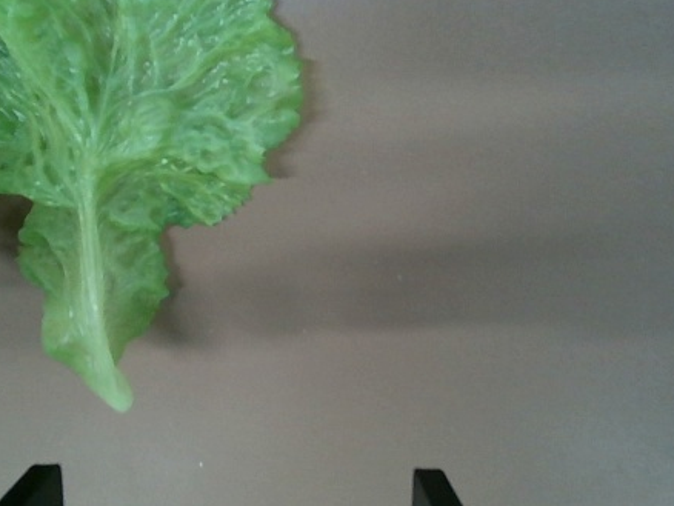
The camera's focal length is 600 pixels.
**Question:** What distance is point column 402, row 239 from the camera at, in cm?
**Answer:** about 23.7 cm

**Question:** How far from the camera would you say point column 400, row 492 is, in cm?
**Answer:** about 30.5 cm

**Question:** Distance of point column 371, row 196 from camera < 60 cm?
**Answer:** yep

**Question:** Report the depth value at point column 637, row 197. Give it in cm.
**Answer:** about 22.9 cm

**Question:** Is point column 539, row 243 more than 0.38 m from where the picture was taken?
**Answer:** nope

